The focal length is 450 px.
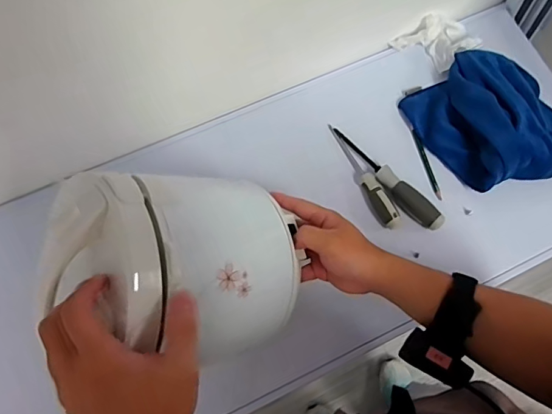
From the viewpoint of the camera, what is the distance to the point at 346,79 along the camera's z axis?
76.8cm

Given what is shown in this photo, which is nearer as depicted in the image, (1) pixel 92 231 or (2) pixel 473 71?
(1) pixel 92 231

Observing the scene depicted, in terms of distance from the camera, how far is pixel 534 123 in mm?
611

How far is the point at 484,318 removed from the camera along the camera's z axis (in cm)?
42.6

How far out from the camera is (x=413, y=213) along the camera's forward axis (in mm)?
613

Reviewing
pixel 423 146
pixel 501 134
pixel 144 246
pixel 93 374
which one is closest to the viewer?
pixel 93 374

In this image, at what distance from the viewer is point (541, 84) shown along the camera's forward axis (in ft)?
2.270

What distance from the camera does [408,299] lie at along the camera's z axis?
0.470 m

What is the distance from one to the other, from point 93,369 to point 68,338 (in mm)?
30

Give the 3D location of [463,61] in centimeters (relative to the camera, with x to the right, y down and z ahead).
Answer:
(29.3, -22.7, 65.3)

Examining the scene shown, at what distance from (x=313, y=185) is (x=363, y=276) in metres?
0.369

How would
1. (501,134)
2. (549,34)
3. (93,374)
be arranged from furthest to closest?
(549,34), (501,134), (93,374)

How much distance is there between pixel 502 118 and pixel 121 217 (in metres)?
0.505

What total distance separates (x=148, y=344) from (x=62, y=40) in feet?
2.137

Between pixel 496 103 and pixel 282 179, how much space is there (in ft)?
1.271

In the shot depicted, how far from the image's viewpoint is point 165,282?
38.8cm

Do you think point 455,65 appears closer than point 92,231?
No

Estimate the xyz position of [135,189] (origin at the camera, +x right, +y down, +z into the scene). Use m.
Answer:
(-0.118, -0.016, 0.412)

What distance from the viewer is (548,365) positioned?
0.394 meters

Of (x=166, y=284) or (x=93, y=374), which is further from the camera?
(x=166, y=284)

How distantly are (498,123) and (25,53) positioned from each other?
2.550 feet

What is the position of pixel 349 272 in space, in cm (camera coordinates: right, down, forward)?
(8.0, 6.9, 47.4)

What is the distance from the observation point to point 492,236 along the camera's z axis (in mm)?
632
